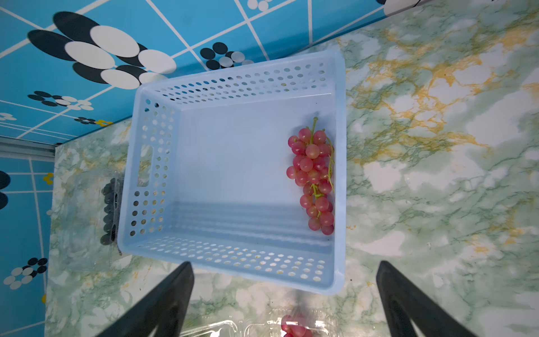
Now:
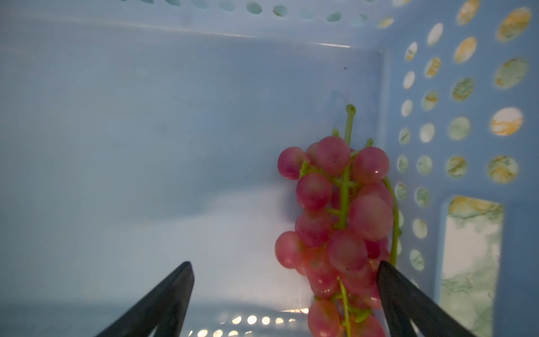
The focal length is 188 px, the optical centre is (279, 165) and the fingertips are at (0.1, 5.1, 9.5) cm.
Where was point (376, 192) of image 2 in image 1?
[321, 145]
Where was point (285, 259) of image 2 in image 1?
[290, 175]
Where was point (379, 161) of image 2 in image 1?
[321, 135]
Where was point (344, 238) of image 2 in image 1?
[309, 163]
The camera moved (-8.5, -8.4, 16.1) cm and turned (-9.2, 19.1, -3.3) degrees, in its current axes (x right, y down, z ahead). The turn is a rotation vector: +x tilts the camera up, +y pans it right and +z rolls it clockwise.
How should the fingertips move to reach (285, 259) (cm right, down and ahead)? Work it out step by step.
In image 1: (290, 175)
Lens distortion: small
Corrected for the turn = (290, 175) rotated by (9.2, -19.1, 3.3) degrees = (226, 143)
Parallax in y = 143 − 259 = -116 px
Pixels from centre = 143 − 165 = -22 px
Depth = (focal length × move down − pixels from centre × move ahead) / parallax = (188 × (-8.4) − (-22) × 16.1) / (-116) = (-1579.2 − (-354.2)) / (-116) = -1225 / (-116) = 10.6 cm
Right of the camera ≈ 0.3 cm
Down from the camera ≈ 5.0 cm
From the fingertips = (right, down, depth) − fingertips = (0.3, 5.0, 10.6) − (0.1, 5.1, 9.5) = (0.2, -0.1, 1.1) cm
Would the fingertips close on that exact spot? maybe
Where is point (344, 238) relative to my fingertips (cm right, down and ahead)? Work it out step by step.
In image 1: (309, 163)
Lens distortion: small
Corrected for the turn = (309, 163) rotated by (9.2, -19.1, 3.3) degrees = (247, 132)
Parallax in y = 132 − 238 = -106 px
Pixels from centre = 132 − 165 = -33 px
Depth = (focal length × move down − pixels from centre × move ahead) / parallax = (188 × (-8.4) − (-33) × 16.1) / (-106) = (-1579.2 − (-531.3)) / (-106) = -1047.9 / (-106) = 9.9 cm
Right of the camera ≈ 3.4 cm
Down from the camera ≈ 3.6 cm
From the fingertips = (right, down, depth) − fingertips = (3.4, 3.6, 9.9) − (0.1, 5.1, 9.5) = (3.3, -1.5, 0.4) cm
Would the fingertips close on that exact spot? maybe
